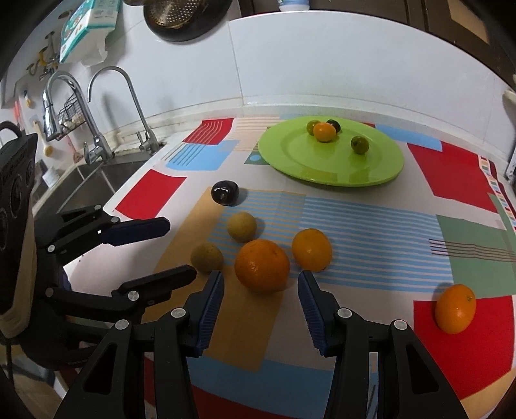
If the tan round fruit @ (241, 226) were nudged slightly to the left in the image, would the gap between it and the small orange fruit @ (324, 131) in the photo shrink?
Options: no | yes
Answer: no
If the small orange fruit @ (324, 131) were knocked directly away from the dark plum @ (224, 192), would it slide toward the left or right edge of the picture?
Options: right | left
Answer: right
